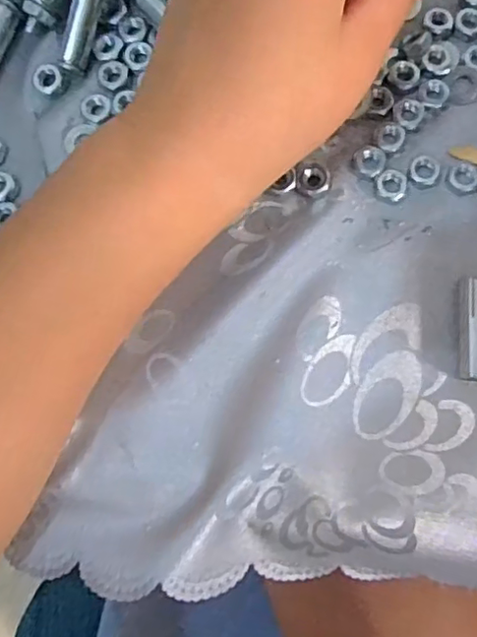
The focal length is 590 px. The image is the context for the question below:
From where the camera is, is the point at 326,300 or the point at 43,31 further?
the point at 43,31

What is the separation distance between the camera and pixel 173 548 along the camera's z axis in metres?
0.230

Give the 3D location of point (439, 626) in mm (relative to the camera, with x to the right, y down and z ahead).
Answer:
(96, 145, 280)

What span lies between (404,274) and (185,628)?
0.284 metres

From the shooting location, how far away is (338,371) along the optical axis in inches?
8.99

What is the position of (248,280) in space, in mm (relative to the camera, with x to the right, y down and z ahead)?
(5, -16, 240)

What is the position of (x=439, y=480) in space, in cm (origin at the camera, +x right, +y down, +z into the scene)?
(7.5, 6.0, 21.7)

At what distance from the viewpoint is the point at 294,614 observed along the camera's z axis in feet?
1.076

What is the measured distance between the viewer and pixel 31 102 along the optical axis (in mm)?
269

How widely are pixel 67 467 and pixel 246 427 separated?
69 millimetres

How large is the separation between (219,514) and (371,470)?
0.191 ft

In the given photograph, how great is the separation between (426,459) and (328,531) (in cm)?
4.5

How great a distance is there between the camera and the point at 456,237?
0.231 meters

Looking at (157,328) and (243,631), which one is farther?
(243,631)

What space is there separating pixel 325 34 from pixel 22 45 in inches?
6.30

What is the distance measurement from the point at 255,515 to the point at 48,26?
0.225 meters

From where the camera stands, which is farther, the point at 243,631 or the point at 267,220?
the point at 243,631

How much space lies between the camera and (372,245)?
9.28 inches

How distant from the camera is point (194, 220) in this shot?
18.6cm

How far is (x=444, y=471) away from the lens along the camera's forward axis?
0.711 feet

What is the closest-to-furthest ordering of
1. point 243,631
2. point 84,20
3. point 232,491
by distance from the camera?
point 232,491 < point 84,20 < point 243,631

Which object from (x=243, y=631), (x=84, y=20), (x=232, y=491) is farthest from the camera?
(x=243, y=631)

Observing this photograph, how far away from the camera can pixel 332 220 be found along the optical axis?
0.240m
